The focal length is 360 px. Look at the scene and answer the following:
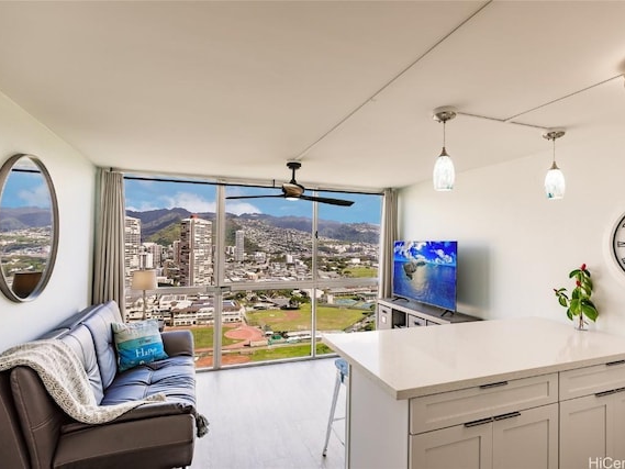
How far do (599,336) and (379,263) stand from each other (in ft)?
9.58

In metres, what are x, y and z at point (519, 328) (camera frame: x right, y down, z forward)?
(1.48, 0.68, 2.48)

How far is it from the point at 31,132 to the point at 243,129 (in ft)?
4.27

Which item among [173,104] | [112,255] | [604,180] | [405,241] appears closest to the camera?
[173,104]

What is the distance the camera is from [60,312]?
2.91m

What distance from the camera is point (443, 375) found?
1.58 m

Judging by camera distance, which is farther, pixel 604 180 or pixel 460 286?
pixel 460 286

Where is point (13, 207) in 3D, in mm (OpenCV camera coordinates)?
(-1702, -157, 2107)

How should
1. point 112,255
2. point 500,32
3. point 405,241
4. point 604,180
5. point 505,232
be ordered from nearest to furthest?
point 500,32
point 604,180
point 505,232
point 112,255
point 405,241

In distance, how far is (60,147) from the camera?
2808 millimetres

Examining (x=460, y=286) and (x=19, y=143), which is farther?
(x=460, y=286)

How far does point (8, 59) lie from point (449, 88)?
199cm

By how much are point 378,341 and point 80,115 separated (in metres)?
2.30

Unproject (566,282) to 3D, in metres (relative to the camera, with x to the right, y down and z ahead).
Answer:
(1.99, 0.38, 2.71)

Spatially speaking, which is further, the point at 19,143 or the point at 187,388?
the point at 187,388

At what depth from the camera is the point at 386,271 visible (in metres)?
4.95

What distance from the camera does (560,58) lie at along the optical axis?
1416mm

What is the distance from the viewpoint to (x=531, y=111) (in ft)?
6.55

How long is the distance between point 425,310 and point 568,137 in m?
2.22

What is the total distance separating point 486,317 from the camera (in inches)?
136

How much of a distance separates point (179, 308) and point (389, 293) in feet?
8.95

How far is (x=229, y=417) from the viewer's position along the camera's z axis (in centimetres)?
313

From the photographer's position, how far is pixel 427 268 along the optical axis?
399 centimetres
